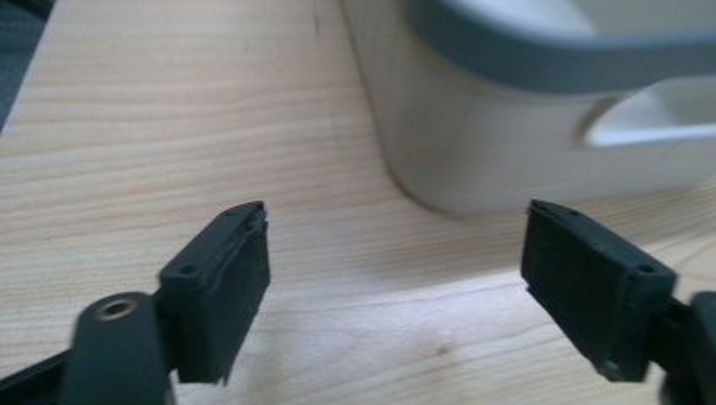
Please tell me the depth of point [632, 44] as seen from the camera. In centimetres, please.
About 8.7 cm.
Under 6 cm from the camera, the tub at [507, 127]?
No.
